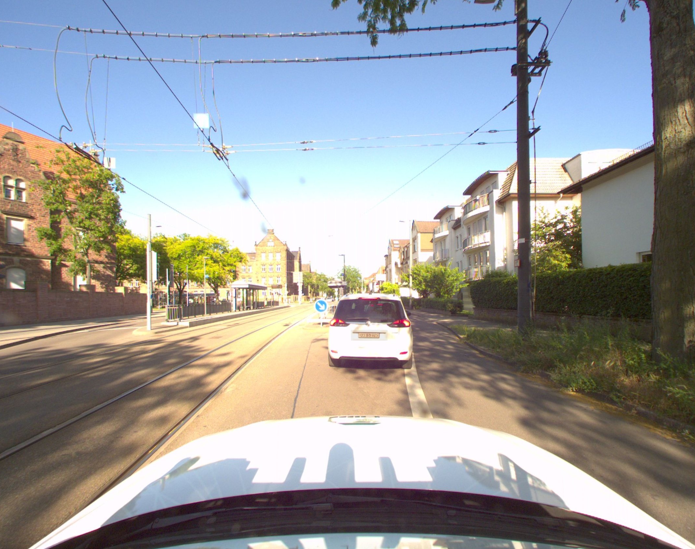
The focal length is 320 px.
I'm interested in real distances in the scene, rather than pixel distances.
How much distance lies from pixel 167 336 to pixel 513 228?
2325 centimetres

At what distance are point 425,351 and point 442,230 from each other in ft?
111

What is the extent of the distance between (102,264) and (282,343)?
38.2 metres

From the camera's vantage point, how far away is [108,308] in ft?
90.4

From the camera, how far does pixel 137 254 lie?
55453mm

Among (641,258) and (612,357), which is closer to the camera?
(612,357)

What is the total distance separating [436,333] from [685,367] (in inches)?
360

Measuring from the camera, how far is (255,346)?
9.96 m

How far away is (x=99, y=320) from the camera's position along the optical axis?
75.8ft

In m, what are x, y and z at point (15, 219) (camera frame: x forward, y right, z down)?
(31.41, -32.12, -5.16)

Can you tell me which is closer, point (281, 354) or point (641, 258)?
point (281, 354)

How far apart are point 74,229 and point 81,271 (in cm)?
408

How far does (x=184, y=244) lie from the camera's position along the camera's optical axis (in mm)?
52450

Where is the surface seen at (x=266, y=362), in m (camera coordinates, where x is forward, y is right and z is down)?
(7.44, -1.92, 2.08)

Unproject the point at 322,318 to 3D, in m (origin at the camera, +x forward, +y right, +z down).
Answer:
(17.98, -1.44, 2.50)

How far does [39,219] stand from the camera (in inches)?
1291

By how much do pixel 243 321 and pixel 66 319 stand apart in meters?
12.7

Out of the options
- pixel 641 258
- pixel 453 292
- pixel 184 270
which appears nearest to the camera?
pixel 641 258

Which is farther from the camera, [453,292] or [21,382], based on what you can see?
[453,292]

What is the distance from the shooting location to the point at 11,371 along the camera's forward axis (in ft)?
23.7

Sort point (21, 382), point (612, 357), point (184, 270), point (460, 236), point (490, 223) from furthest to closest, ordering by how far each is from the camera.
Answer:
point (184, 270), point (460, 236), point (490, 223), point (21, 382), point (612, 357)

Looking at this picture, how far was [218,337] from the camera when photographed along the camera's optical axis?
1279cm

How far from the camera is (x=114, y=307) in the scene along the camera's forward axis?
2848 cm
